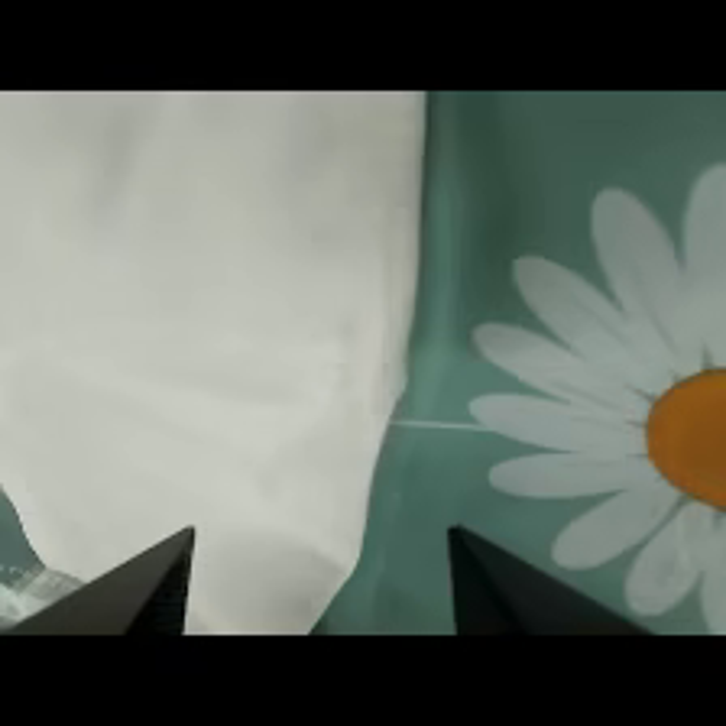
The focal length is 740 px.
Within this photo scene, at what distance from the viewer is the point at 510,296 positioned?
0.597ft

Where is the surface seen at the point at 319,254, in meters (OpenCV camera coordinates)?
(0.001, -0.041, 0.202)

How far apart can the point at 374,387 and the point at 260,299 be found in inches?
1.68

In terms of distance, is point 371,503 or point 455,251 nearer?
point 455,251

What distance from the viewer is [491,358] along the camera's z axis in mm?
195

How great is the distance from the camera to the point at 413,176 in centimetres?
17.6

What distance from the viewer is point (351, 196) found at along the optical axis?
7.35 inches

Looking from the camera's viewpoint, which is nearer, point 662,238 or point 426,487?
point 662,238

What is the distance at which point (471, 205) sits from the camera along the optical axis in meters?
0.174

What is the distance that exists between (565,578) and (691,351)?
0.089 m

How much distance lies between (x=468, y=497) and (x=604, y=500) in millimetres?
40

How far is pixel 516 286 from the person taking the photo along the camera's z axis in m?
0.180

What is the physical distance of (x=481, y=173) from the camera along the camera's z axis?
168 mm

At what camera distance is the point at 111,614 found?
139mm

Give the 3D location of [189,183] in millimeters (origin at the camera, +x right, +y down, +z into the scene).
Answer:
(-35, -62, 209)

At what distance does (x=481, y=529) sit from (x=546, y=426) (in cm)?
4.9

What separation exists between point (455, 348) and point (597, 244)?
4.7cm

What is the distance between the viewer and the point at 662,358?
17.3 cm

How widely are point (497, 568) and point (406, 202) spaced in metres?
0.089

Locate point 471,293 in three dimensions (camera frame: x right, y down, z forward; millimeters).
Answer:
(39, -28, 187)
